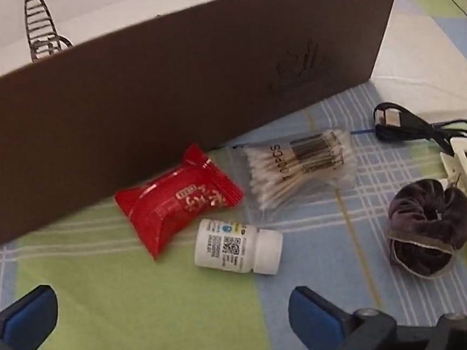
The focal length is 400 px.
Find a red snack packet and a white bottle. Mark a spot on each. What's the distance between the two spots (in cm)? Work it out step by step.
Red snack packet: at (162, 207), depth ~ 23.5 cm
White bottle: at (228, 245), depth ~ 21.7 cm
Gap in the image plane ~ 4.2 cm
Depth gap = 23.5 - 21.7 = 1.8 cm
Straight-line distance = sqrt(gap in the image plane**2 + depth gap**2) = sqrt(4.2**2 + 1.8**2) = 4.6 cm
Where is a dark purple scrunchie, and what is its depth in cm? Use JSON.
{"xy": [424, 212], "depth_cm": 20.9}
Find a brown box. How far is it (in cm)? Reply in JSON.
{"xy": [209, 15], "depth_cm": 19.2}
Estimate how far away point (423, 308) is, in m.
0.204
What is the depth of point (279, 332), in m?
0.209
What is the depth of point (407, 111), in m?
0.279
